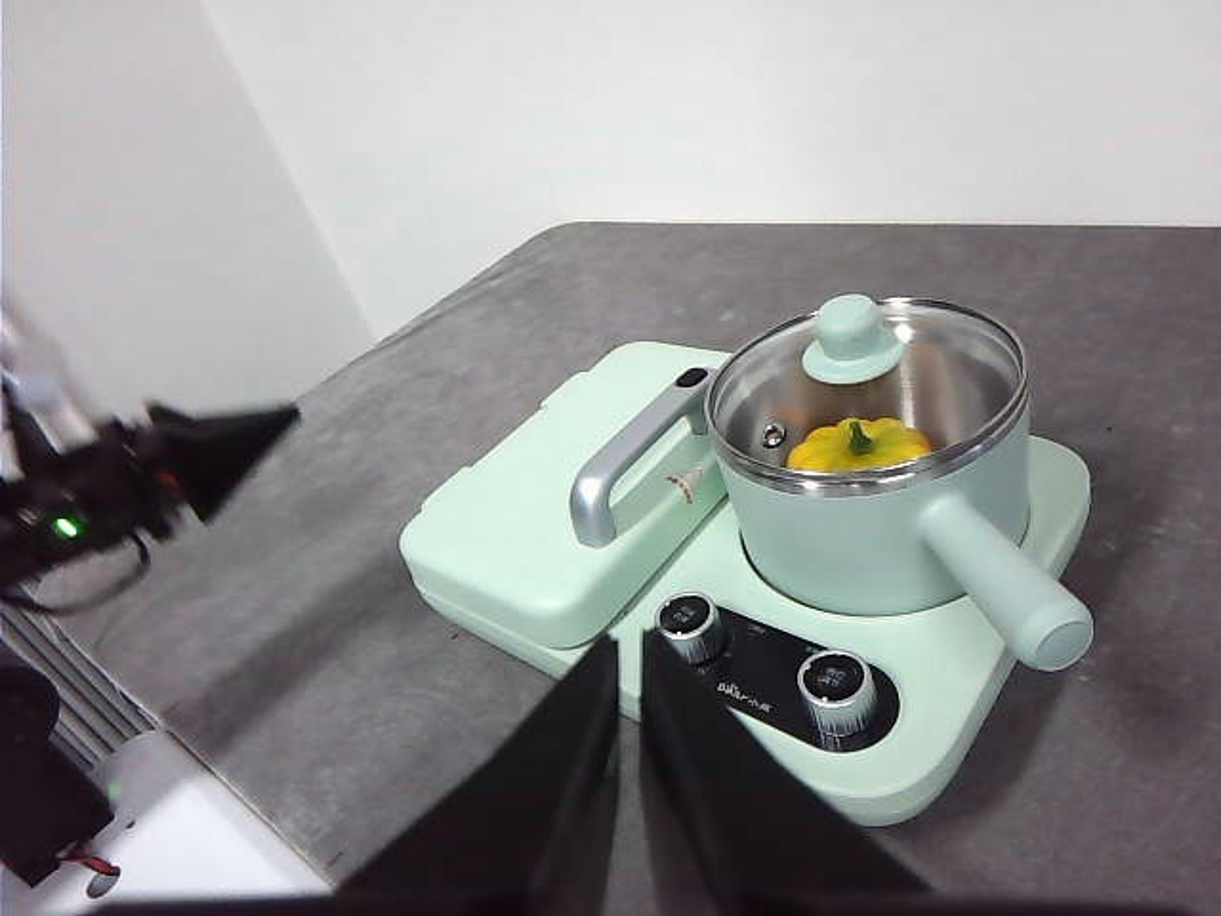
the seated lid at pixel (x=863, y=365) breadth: 9 centimeters
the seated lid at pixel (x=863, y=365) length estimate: 15 centimeters
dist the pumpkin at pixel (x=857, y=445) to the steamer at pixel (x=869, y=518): 6 centimeters
